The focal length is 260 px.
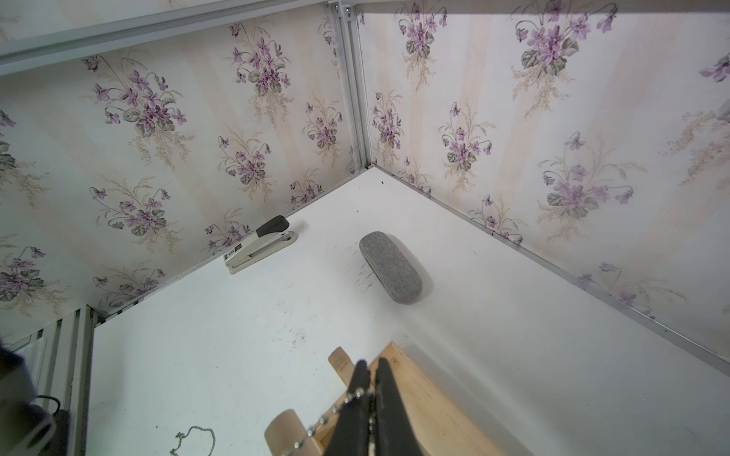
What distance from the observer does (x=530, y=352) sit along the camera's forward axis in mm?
369

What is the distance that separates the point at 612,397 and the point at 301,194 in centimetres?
72.4

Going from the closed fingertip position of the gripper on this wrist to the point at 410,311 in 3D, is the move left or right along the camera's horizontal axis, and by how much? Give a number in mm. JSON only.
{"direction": "right", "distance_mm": 74}

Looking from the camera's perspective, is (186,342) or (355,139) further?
(355,139)

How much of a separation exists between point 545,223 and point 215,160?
0.69 metres

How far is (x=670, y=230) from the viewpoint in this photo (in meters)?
0.34

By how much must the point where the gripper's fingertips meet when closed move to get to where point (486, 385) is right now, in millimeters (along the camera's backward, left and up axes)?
(-253, -162, -151)

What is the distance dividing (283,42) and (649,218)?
2.322 feet

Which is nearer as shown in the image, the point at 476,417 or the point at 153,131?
the point at 476,417

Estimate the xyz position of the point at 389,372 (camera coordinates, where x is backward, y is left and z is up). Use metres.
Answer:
(-0.088, -0.008, -0.047)

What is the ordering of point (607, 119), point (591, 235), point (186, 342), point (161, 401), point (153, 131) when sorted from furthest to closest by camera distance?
point (153, 131) > point (186, 342) > point (591, 235) > point (161, 401) > point (607, 119)

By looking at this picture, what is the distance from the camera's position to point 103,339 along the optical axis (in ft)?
1.55

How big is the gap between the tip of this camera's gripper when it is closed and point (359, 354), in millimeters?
332

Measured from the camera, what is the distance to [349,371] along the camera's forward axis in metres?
0.24

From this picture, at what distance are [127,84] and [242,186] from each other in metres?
0.26

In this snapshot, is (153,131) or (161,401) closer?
(161,401)

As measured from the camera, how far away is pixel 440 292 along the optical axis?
45.4 cm

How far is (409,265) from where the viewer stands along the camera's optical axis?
46.1 centimetres

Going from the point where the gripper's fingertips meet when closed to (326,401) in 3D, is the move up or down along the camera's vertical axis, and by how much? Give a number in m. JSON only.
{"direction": "down", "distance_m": 0.179}

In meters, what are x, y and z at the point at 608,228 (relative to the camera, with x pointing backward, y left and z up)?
(-0.395, -0.374, -0.004)

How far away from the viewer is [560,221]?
44.7 cm

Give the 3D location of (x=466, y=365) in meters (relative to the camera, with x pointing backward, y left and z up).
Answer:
(-0.368, -0.142, -0.187)

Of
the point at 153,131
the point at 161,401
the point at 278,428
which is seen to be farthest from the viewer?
the point at 153,131

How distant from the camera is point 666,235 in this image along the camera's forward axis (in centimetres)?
34.7

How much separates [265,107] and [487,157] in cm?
49.6

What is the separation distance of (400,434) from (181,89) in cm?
62.7

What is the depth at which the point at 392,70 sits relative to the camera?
0.59 metres
